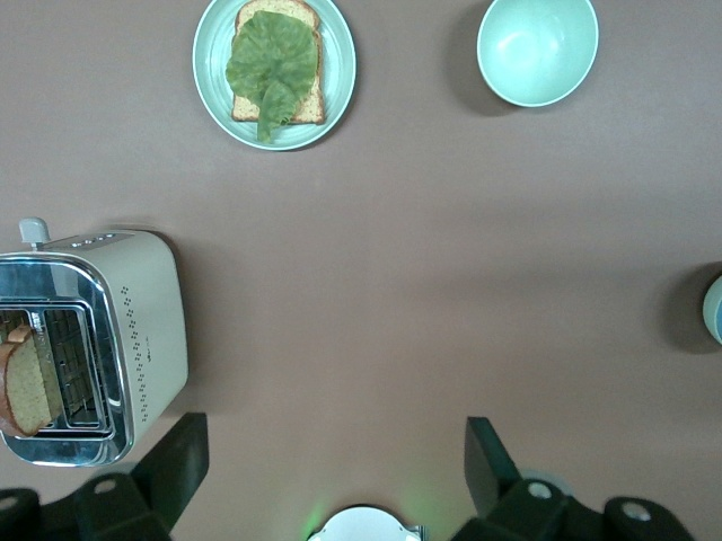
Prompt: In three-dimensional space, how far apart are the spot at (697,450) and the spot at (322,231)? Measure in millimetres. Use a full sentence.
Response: Measured in 3D, the distance from the spot at (697,450) to the spot at (322,231) is 671 mm.

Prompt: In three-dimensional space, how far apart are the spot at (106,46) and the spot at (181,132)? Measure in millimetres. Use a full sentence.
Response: Measured in 3D, the distance from the spot at (106,46) to the spot at (181,132) is 134 mm.

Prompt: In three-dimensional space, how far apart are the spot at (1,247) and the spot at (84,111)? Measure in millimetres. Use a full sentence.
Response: Measured in 3D, the distance from the spot at (1,247) to the spot at (84,111) is 235 mm.

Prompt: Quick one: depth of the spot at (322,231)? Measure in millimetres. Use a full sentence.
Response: From the lens, the spot at (322,231) is about 603 mm away.

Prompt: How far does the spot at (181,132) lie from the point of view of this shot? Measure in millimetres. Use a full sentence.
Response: The photo places the spot at (181,132) at a depth of 574 mm.

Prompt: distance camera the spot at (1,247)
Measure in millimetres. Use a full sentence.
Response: The camera sees the spot at (1,247) at a depth of 618 mm.

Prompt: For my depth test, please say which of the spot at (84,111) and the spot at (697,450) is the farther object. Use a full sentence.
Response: Seen from the camera, of the spot at (84,111) and the spot at (697,450) the further one is the spot at (697,450).

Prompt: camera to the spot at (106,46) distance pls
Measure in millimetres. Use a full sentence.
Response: The estimated depth of the spot at (106,46) from the camera is 549 mm.

